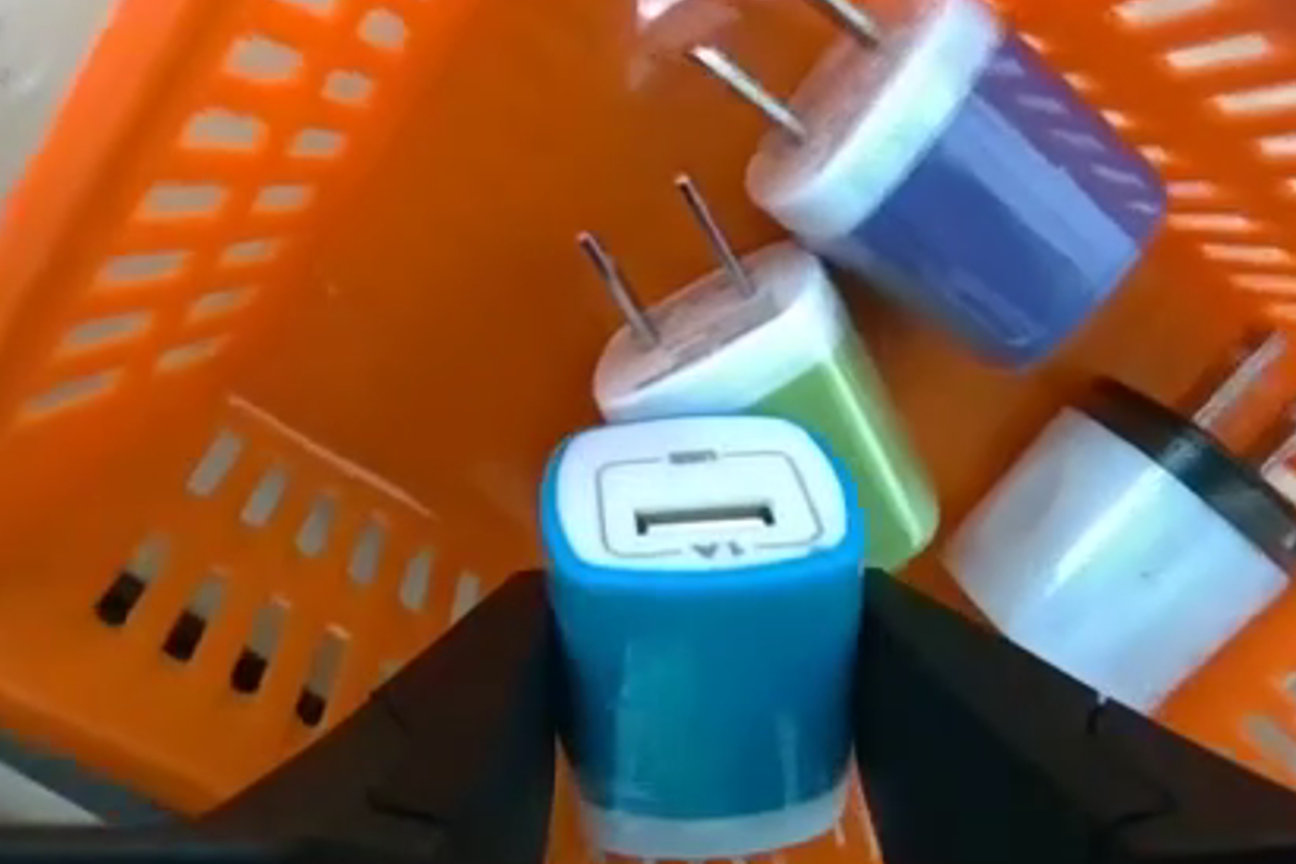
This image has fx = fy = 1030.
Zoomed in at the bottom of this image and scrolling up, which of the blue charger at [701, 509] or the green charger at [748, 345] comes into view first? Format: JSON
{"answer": "the blue charger"}
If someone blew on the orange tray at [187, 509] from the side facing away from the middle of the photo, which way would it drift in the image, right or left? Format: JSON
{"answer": "right"}
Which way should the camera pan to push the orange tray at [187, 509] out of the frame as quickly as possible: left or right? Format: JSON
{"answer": "right"}
